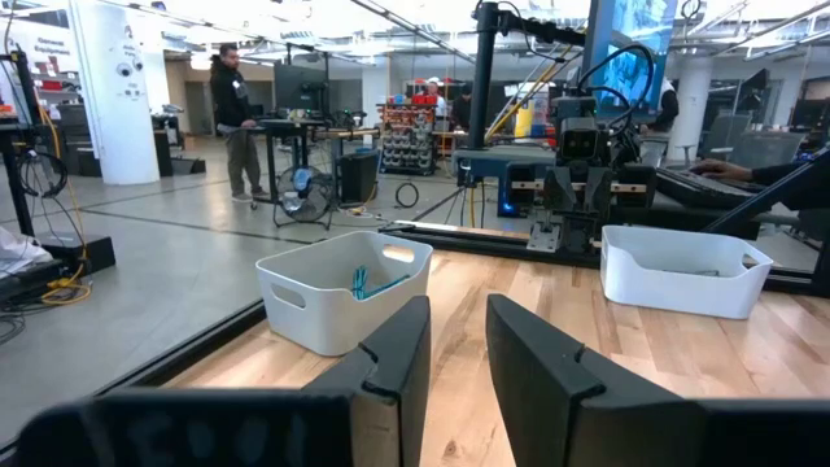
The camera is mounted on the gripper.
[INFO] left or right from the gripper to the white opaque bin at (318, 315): left
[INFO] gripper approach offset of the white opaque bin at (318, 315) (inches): 9.6
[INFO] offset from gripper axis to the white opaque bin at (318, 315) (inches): 4.1 left, 5.8 down
